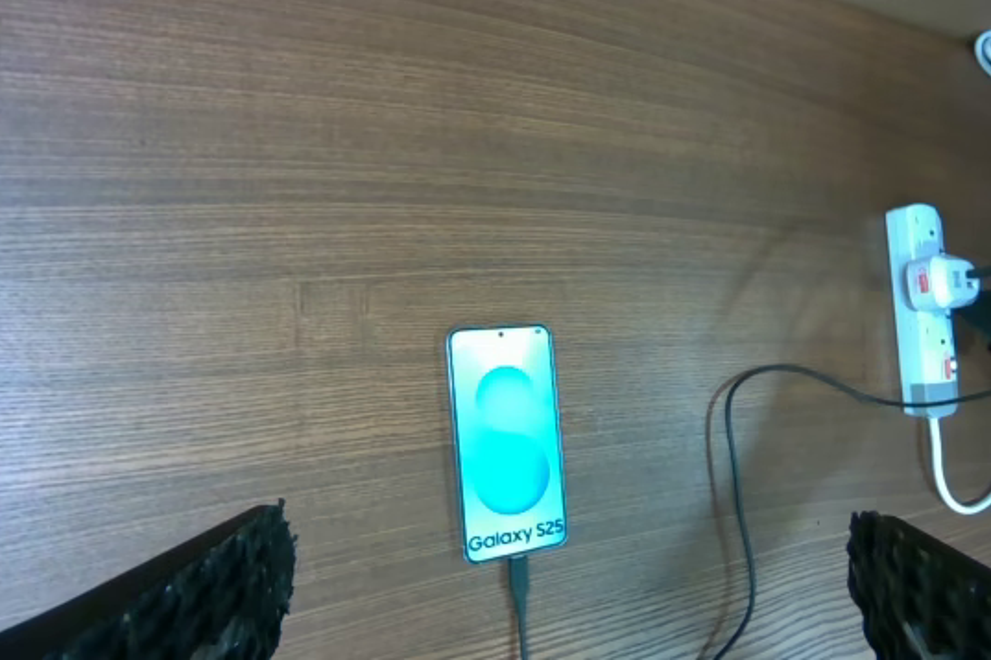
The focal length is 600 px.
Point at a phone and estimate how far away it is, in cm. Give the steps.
Location: (504, 421)
Edges: (497, 329), (518, 553)
Apparent size = sqrt((518 - 497)**2 + (553 - 329)**2) = 225 px
Physical size ~ 14.3 cm
Depth = focal length * physical size / apparent size = 600 * 14.3 / 225 = 38.1 cm
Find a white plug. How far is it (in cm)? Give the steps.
Location: (943, 290)
Edges: (907, 282), (979, 282)
Apparent size = 979 - 907 = 72 px
Physical size ~ 6.4 cm
Depth = focal length * physical size / apparent size = 600 * 6.4 / 72 = 53.3 cm
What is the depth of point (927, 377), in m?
0.562
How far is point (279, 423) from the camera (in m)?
0.332
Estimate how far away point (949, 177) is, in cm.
65.5
